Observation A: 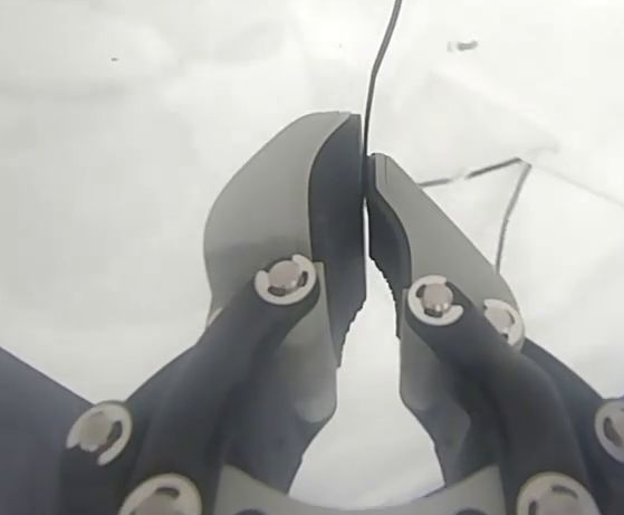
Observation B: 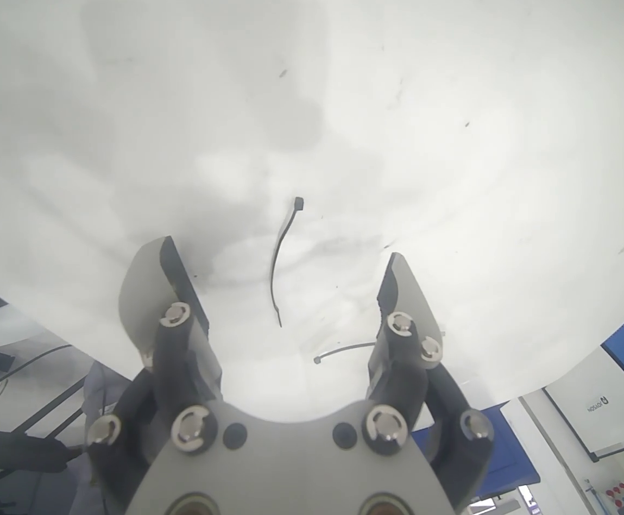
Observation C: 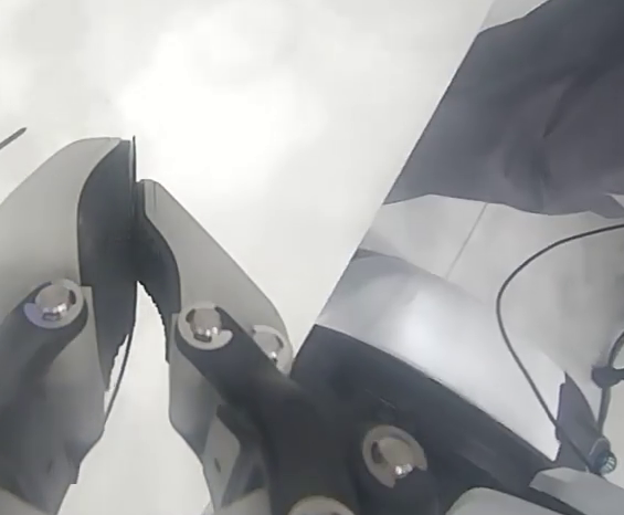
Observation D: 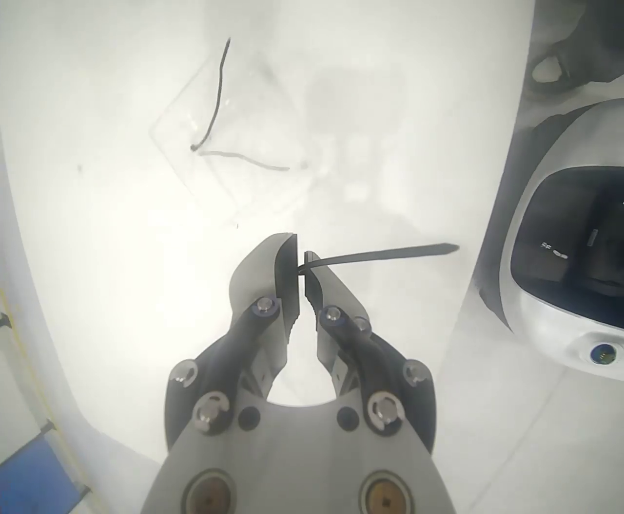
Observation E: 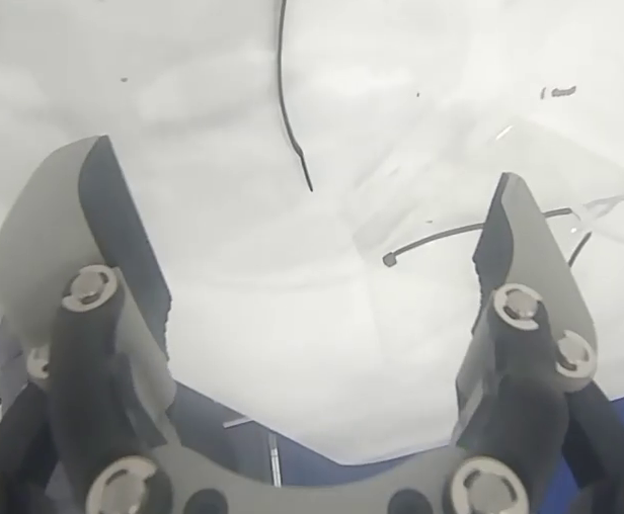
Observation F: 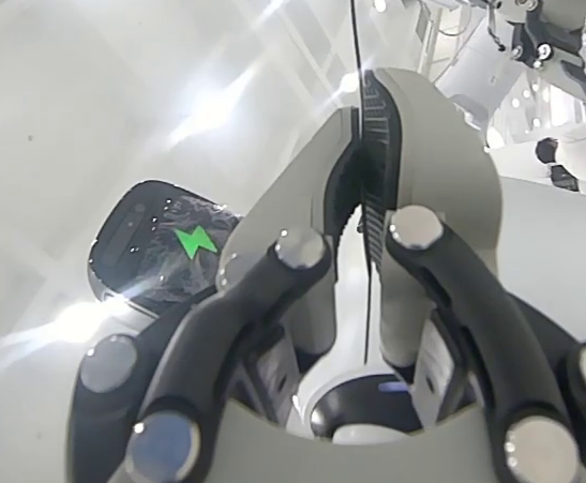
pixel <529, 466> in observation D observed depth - 86.5 cm.
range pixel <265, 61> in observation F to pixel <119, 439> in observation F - 452.0 cm.
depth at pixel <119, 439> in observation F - 8.0 cm.
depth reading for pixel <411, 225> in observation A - 10.5 cm.
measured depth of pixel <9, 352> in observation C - 7.5 cm.
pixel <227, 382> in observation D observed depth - 6.7 cm.
